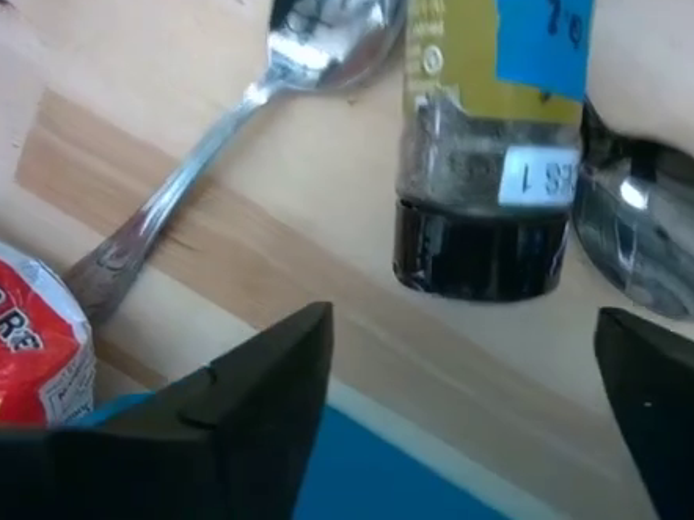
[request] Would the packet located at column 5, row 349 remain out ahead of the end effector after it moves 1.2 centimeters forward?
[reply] Yes
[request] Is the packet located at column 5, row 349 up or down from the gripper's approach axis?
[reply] It's down in the gripper's frame.
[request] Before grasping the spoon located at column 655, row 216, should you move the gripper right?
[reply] Yes
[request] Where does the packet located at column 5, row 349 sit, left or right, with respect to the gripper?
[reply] Hmm, left.
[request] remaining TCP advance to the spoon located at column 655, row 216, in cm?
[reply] The spoon located at column 655, row 216: 4.5 centimeters.
